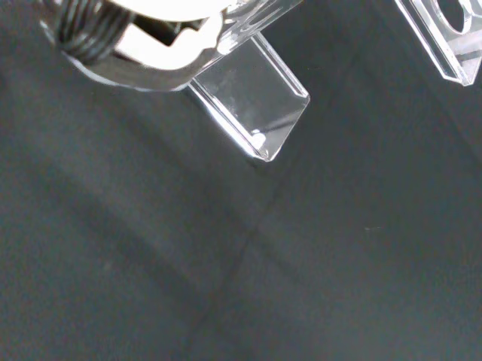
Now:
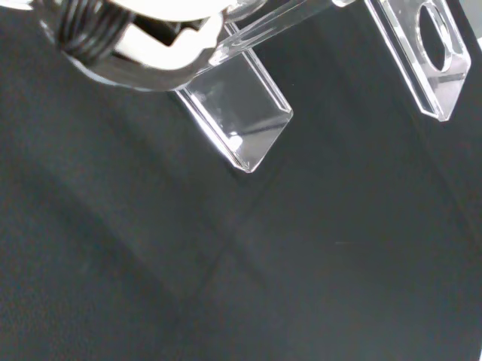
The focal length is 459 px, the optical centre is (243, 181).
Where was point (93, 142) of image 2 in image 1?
[106, 140]
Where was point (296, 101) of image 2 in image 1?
[313, 86]
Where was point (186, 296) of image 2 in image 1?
[212, 291]
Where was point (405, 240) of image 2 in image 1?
[439, 222]
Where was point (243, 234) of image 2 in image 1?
[267, 224]
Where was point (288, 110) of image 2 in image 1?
[305, 95]
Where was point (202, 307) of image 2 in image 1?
[230, 302]
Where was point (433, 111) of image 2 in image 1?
[456, 76]
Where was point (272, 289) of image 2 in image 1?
[301, 280]
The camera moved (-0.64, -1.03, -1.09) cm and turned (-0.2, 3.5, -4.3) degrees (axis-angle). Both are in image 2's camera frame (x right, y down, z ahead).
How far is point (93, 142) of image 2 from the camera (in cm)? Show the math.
Match in image 1: (106, 140)
Lens distortion: small
With the camera's turn undone = (106, 140) rotated by (0.2, -3.5, 4.3) degrees = (78, 126)
Disparity in y = 126 − 142 = -16 px
Pixels from centre = 126 − 181 = -55 px
Depth = (focal length × move down − pixels from centre × move ahead) / disparity = (459 × (-1.03) − (-55) × (-1.09)) / (-16) = (-472.77 − 59.95) / (-16) = -532.72 / (-16) = 33.3 cm
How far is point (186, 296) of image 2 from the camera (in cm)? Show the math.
Match in image 1: (212, 291)
Lens distortion: small
With the camera's turn undone = (212, 291) rotated by (0.2, -3.5, 4.3) degrees = (176, 286)
Disparity in x = 176 − 186 = -10 px
Pixels from centre = 176 − 243 = -67 px
Depth = (focal length × move right − pixels from centre × move ahead) / disparity = (459 × (-0.64) − (-67) × (-1.09)) / (-10) = (-293.76 − 73.03) / (-10) = -366.79 / (-10) = 36.7 cm
